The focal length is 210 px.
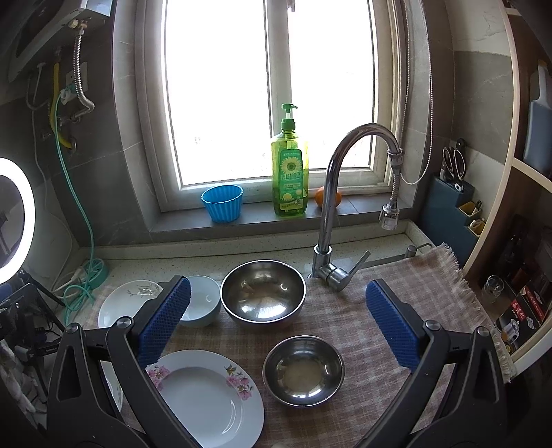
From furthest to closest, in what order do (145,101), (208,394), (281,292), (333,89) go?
(333,89)
(145,101)
(281,292)
(208,394)

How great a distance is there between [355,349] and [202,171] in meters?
0.582

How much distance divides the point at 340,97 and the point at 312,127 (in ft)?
0.426

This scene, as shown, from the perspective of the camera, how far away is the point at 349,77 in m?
0.493

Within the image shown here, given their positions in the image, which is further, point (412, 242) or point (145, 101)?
point (412, 242)

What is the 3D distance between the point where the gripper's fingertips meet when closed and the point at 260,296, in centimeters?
26.5

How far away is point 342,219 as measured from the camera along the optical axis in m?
0.557

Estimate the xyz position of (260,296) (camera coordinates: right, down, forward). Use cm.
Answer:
(-2.8, 14.2, 37.0)

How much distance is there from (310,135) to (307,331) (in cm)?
49.9

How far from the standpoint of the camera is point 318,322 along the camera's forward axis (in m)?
0.345

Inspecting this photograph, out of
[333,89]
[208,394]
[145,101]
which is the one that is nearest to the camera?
[208,394]

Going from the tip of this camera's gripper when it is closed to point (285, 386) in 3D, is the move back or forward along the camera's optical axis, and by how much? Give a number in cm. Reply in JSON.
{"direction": "forward", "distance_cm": 9.3}

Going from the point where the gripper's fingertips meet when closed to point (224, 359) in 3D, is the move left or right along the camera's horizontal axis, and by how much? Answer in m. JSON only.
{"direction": "left", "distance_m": 0.079}

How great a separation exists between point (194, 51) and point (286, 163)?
1.360 feet

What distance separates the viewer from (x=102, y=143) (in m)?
0.372

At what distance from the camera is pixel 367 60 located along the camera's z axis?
0.465 metres

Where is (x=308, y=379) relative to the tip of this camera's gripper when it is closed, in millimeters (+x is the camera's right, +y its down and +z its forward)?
(46, 189, 103)

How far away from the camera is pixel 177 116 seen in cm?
50.1

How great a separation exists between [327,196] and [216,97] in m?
0.412

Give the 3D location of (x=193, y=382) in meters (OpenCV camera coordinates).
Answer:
(-0.118, 0.236, 0.219)

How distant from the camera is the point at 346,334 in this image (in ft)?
1.049

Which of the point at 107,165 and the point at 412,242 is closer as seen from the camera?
the point at 107,165

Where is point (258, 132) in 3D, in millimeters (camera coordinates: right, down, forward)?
(-48, -237, 552)

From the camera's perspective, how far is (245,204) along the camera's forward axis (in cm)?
63.5

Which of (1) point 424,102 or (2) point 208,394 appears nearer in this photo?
(2) point 208,394

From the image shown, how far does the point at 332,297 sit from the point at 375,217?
295mm

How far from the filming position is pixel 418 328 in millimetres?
62
